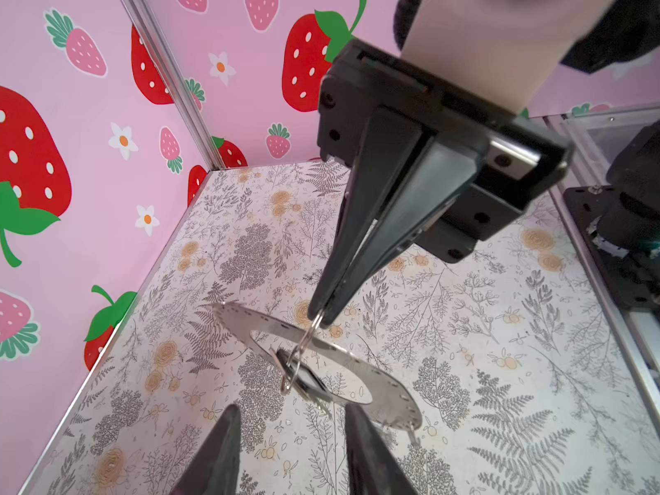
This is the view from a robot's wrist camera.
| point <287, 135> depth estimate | 71 centimeters. |
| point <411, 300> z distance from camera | 42 centimeters. |
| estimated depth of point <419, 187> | 11 centimeters. |
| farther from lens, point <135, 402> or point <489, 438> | Point <135, 402>. |
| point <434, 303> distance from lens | 41 centimeters. |
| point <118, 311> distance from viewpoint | 48 centimeters. |
